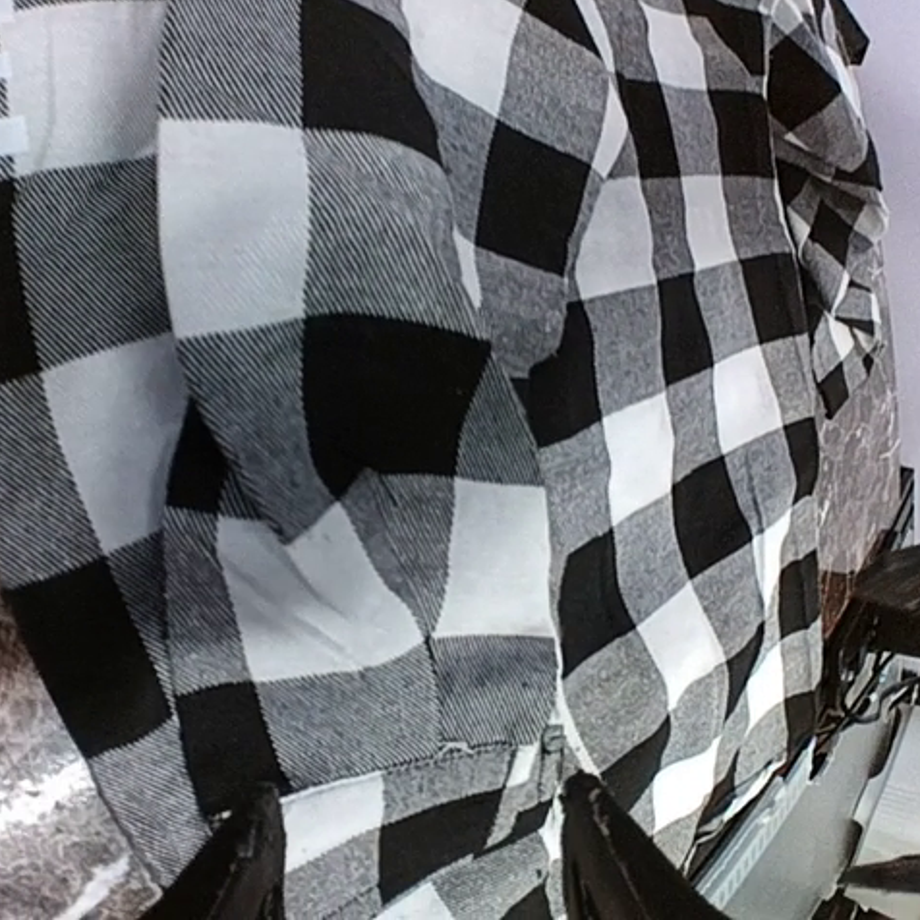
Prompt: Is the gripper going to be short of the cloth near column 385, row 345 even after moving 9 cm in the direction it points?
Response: No

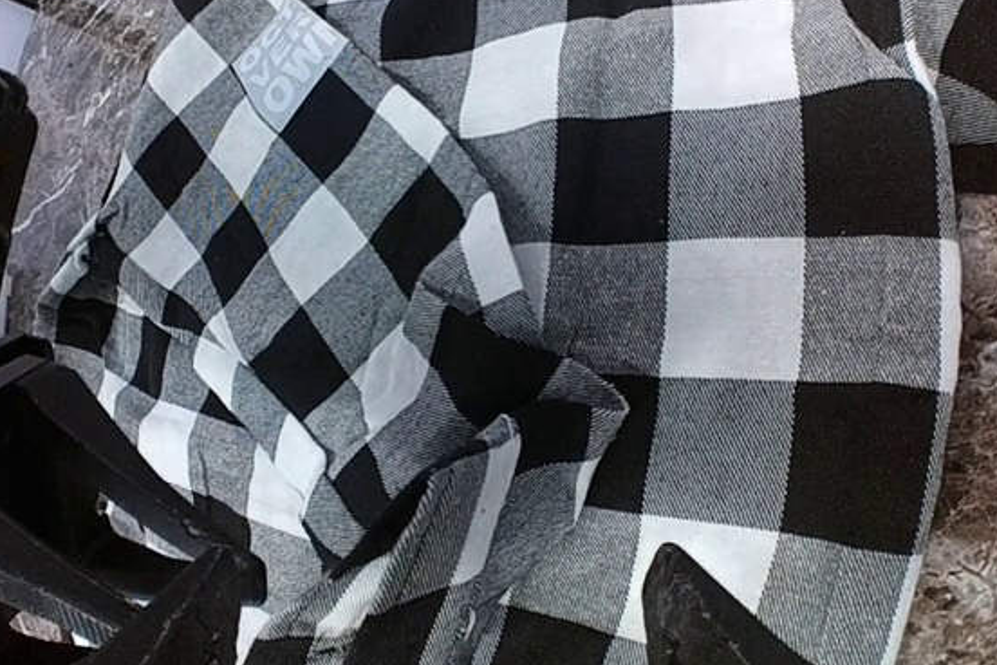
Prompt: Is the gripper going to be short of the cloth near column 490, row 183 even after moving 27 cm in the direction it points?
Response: No

